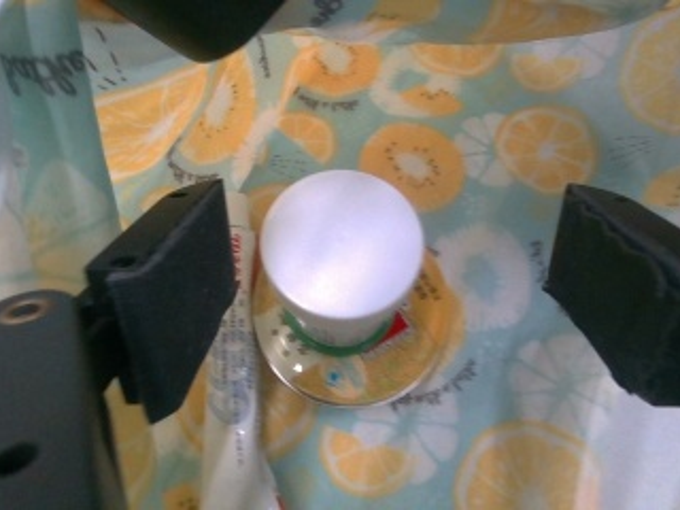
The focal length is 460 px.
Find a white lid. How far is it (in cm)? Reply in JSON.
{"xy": [341, 232], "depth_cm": 11.7}
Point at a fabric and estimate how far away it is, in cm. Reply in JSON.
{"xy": [638, 105], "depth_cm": 21.0}
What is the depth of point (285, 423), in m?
0.17
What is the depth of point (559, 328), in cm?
18.7
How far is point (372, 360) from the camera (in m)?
0.16
